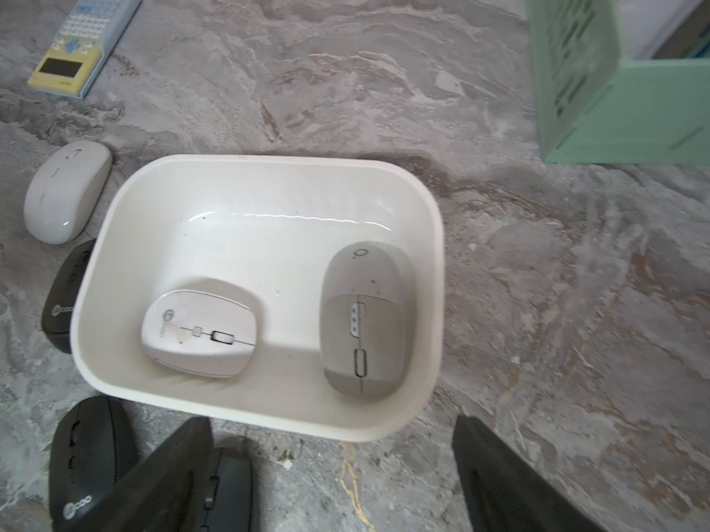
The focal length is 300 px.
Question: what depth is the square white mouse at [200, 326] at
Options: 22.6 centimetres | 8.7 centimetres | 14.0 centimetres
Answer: 22.6 centimetres

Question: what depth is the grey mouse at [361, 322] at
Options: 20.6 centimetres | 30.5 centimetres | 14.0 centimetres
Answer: 20.6 centimetres

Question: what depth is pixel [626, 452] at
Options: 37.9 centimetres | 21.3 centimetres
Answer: 21.3 centimetres

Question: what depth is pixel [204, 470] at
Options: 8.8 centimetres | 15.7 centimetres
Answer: 8.8 centimetres

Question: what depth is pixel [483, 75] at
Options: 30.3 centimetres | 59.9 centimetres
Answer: 30.3 centimetres

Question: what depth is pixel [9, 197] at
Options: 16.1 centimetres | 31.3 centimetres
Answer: 31.3 centimetres

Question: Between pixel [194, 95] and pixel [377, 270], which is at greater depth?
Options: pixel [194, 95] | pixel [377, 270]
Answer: pixel [194, 95]

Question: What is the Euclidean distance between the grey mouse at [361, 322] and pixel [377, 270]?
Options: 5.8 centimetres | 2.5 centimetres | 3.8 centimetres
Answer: 3.8 centimetres

